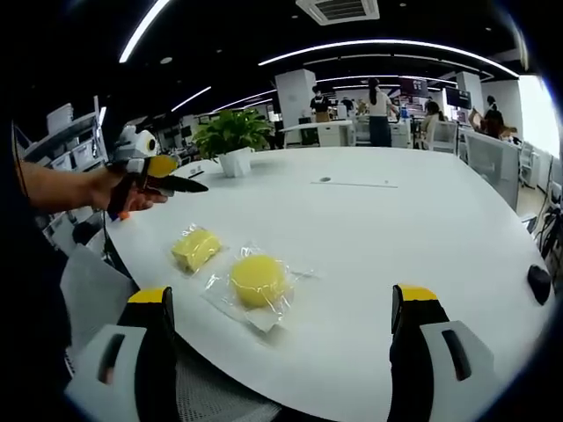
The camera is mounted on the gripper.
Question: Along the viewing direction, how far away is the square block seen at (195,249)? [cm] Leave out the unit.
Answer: 33.5

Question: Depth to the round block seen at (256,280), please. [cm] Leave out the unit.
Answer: 24.3

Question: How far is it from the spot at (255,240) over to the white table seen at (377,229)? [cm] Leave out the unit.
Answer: 26.1

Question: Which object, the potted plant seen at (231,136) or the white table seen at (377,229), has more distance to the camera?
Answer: potted plant

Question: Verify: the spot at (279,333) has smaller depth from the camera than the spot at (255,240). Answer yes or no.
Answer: Yes.

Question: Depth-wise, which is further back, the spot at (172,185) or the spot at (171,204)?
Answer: spot at (171,204)

